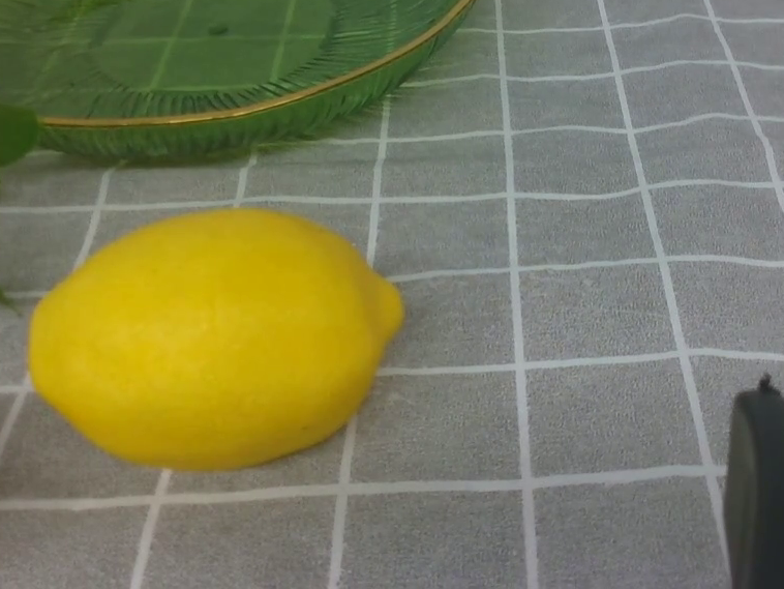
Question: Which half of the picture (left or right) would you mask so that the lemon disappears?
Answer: Left.

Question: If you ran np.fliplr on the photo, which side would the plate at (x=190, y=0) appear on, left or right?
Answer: Right.

